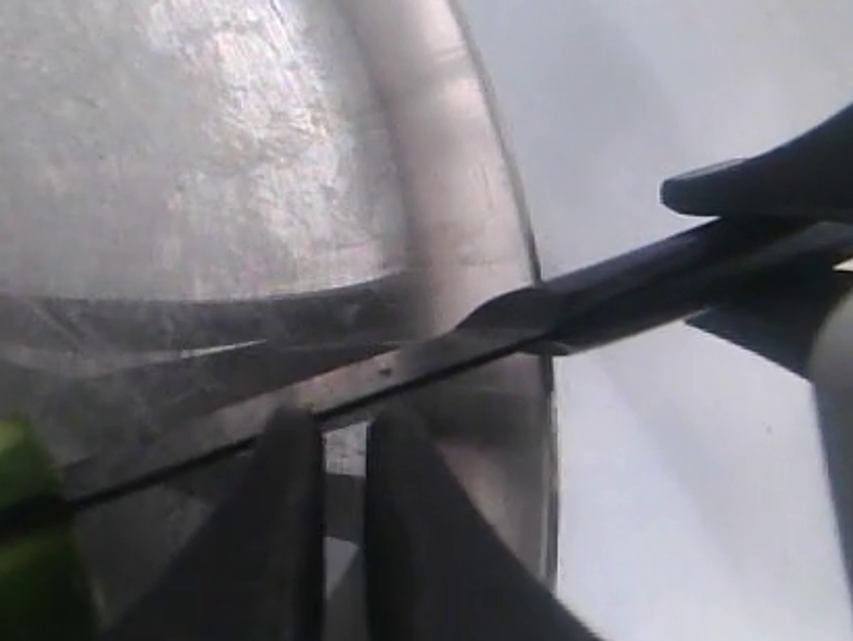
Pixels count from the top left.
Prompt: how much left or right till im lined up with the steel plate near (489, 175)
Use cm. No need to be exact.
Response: right 3 cm

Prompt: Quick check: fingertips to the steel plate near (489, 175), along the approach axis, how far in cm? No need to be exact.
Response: approximately 9 cm

